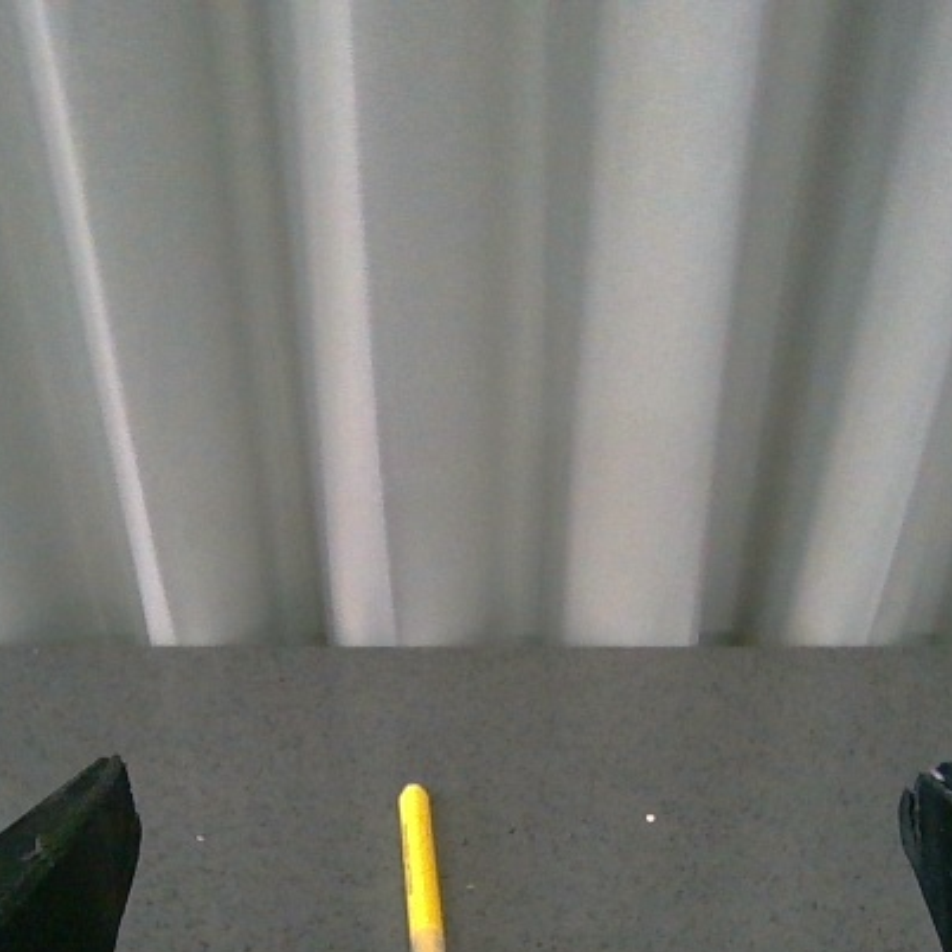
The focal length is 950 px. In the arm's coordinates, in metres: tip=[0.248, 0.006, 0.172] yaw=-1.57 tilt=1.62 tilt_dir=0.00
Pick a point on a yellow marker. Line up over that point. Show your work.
Yellow marker: pixel (422, 896)
Going straight down, the gripper lands: below the picture
Offset right in the picture ≈ -0.020 m
Offset up in the picture ≈ 0.248 m
Picture right, in the arm's axes = (cos(yaw), sin(yaw)) = (cos(-1.57), sin(-1.57)) = (0.001, -1.000)
Picture up, in the arm's axes = (-sin(yaw), cos(yaw)) = (1.000, 0.001)
Move = offset right × picture right + offset up × picture up = -0.020 × (0.001, -1.000) + 0.248 × (1.000, 0.001) = (0.248, 0.020) m
Target = tip + move = (0.248, 0.006) + (0.248, 0.020) = (0.496, 0.026) m
Length of the move = √(0.248² + 0.020²) = 0.249 m
Lined up before moving (within 0.02 m)? 0.249 ≥ 0.02, so no
